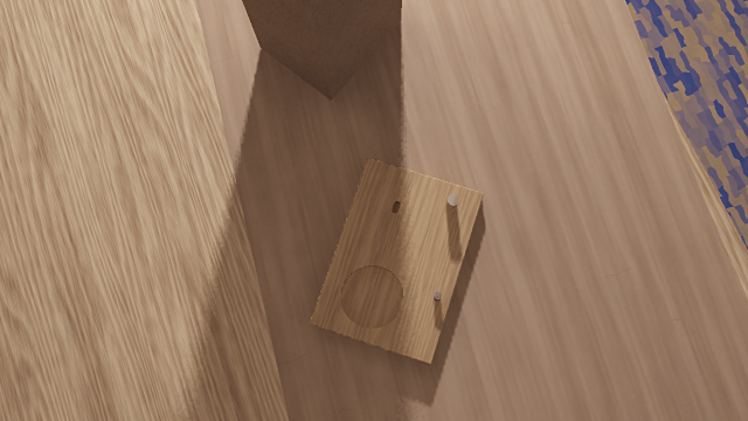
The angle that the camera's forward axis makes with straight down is 15 degrees.
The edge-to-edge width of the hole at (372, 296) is 0.040 m.
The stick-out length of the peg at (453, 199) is 0.015 m.
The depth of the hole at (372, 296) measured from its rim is 0.003 m.
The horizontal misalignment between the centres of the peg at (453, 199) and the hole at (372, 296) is 0.078 m.
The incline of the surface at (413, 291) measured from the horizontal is 0 degrees.
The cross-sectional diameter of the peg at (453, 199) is 0.008 m.
